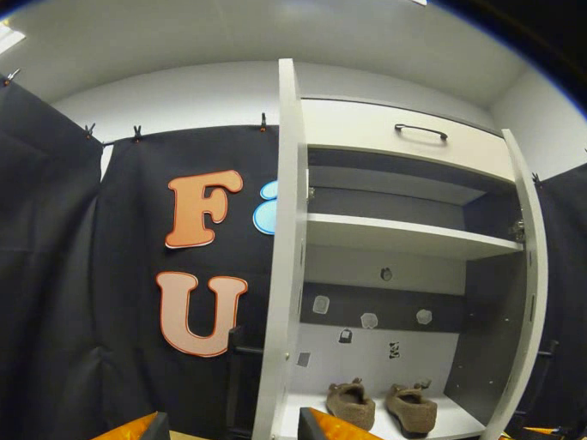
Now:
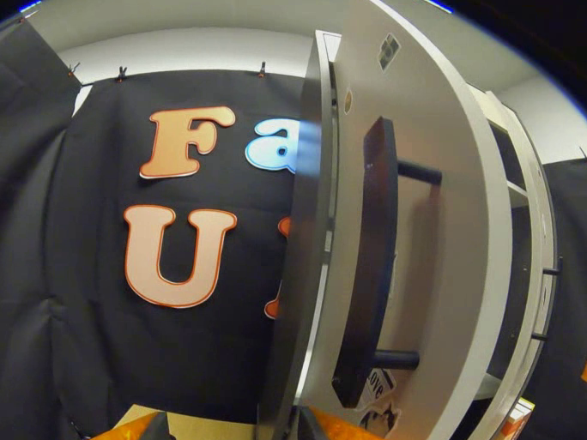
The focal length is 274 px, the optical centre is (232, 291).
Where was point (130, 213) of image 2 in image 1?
[160, 279]
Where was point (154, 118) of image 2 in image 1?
[172, 186]
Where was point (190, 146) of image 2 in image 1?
[206, 215]
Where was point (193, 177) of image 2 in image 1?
[210, 245]
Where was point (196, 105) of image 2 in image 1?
[208, 169]
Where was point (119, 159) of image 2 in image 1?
[147, 226]
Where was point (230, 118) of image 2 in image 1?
[238, 183]
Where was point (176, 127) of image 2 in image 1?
[192, 195]
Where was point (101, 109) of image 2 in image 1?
[125, 173]
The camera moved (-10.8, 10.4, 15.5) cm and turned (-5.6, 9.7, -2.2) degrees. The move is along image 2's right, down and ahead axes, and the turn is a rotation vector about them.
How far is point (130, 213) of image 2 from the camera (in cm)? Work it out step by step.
In image 1: (160, 279)
Lens distortion: too large to triangulate
Depth by eye ≈ 76.8 cm
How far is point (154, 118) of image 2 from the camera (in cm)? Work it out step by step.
In image 1: (172, 186)
Lens distortion: too large to triangulate
Depth by eye ≈ 74.9 cm
